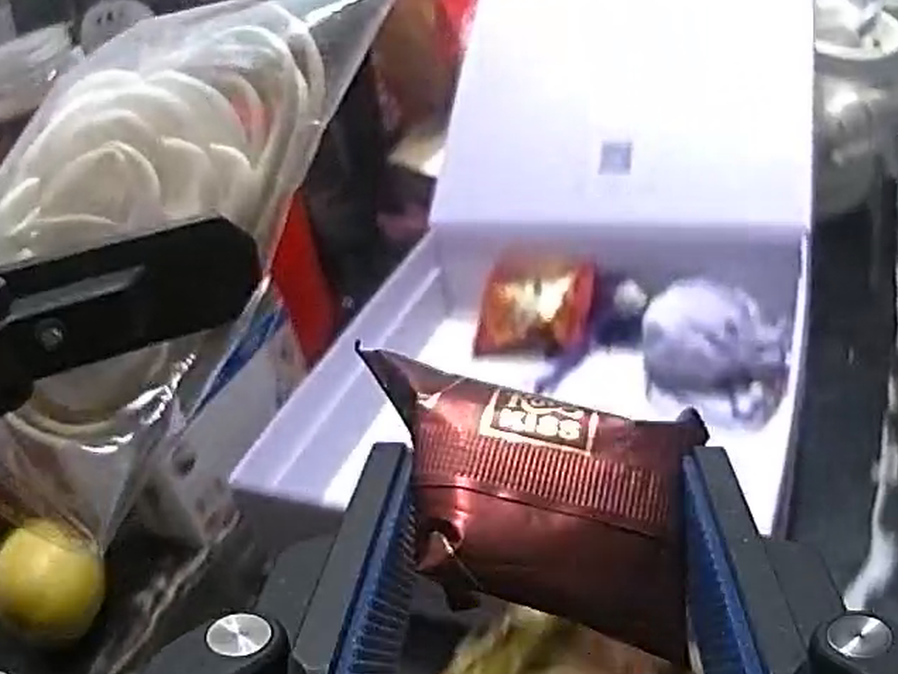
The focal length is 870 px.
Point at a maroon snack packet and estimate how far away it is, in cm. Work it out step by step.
Position in the image: (548, 500)
Endpoints: (502, 599), (544, 397)
Size in the image = √((544 − 502)² + (599 − 397)²) = 206 px
True size ≈ 2.7 cm
Distance from the camera = focal length × true size / size in the image = 870 × 2.7 / 206 = 11.4 cm
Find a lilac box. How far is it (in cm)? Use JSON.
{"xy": [634, 93], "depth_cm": 50.4}
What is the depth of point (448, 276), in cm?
52.2
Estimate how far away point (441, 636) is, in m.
0.323
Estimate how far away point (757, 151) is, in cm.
46.6
